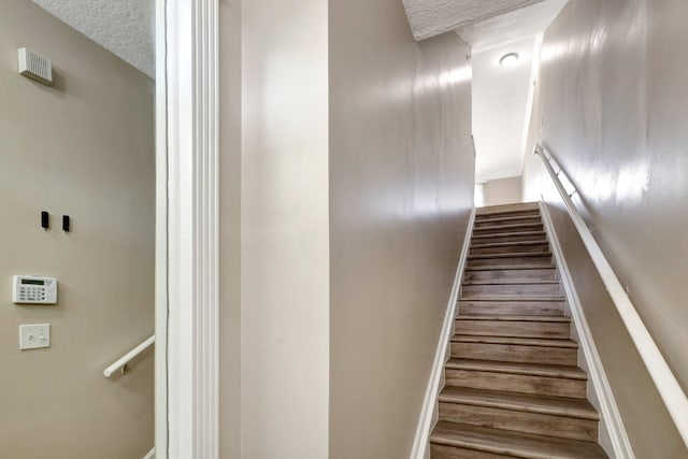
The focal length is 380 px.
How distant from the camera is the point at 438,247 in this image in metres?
2.54

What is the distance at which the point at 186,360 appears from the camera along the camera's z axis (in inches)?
38.1

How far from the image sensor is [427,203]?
88.8 inches

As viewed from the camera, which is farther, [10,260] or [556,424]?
[556,424]

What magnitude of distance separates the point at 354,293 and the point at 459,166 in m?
2.85

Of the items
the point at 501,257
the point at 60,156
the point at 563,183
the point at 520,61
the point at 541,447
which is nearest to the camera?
the point at 60,156

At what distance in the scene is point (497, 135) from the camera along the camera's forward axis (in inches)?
282

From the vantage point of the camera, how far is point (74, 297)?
146 centimetres

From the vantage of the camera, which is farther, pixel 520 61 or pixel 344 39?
pixel 520 61

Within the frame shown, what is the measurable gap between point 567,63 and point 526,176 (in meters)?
3.96

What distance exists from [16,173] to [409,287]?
1.62 meters

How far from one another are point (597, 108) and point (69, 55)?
270 cm

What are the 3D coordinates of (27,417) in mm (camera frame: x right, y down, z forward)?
(-1096, 651, 1301)

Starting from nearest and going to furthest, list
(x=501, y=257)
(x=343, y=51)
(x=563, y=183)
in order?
(x=343, y=51), (x=563, y=183), (x=501, y=257)

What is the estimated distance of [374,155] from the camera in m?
1.40

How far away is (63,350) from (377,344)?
3.92 feet

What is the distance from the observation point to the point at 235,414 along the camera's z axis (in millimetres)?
1090

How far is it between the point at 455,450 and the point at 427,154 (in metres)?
1.67

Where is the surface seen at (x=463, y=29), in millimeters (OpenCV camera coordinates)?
(1126, -1878, 3529)

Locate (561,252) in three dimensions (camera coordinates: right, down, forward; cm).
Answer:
(184, 19, 318)

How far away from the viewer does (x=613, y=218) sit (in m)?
1.87

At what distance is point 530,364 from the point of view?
8.23 feet

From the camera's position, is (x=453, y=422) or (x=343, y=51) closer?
(x=343, y=51)
